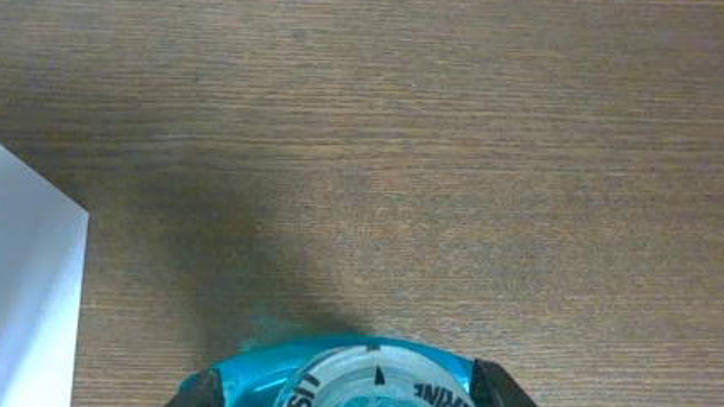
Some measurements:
Seen from the camera, which is farther off, point column 348, row 374 or point column 174, row 164?
Point column 174, row 164
How much distance lies between point column 44, row 372 and point column 716, row 61, point to point?
About 14.7 inches
What is the depth separation between point column 44, row 372 and point column 446, row 303, the farther of the two?
About 2.3 inches
is point column 294, row 48 closer than 30 inches to the camera
Yes
I want to know how far point column 389, row 7 is from the camera.
About 12.0 inches
Between point column 348, row 374 and point column 389, row 7, what's the distance?
About 10.4 inches
